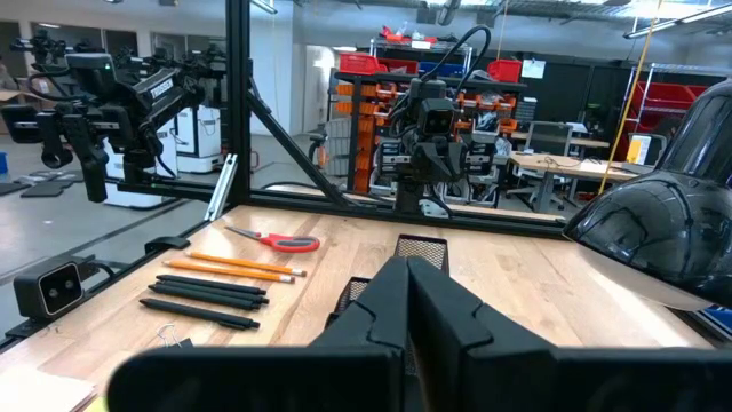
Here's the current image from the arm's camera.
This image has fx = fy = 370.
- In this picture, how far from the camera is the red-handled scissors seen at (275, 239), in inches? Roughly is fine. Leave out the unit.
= 23
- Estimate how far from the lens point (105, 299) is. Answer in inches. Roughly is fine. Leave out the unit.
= 16
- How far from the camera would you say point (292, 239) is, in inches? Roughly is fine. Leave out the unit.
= 23
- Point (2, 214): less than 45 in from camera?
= No
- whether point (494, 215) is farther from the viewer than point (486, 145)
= Yes
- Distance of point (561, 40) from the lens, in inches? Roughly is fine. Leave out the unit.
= 165
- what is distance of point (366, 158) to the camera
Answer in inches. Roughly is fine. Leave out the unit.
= 98
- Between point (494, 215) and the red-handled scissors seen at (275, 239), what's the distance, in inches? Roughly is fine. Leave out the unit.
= 18
